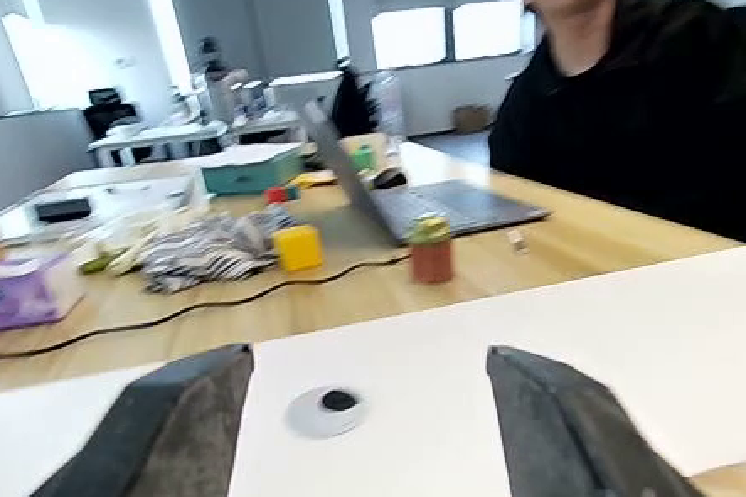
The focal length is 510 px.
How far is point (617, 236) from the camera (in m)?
0.635
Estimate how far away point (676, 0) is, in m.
0.834
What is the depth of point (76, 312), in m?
0.616
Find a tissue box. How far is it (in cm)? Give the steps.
Location: (2, 295)
Opposite edges: (5, 262), (14, 327)
Size in pixels = sqrt((14 - 5)^2 + (327 - 262)^2) = 66 px
Physical size: about 7.7 cm
Distance = focal length * physical size / size in pixels = 510 * 7.7 / 66 = 59.5 cm
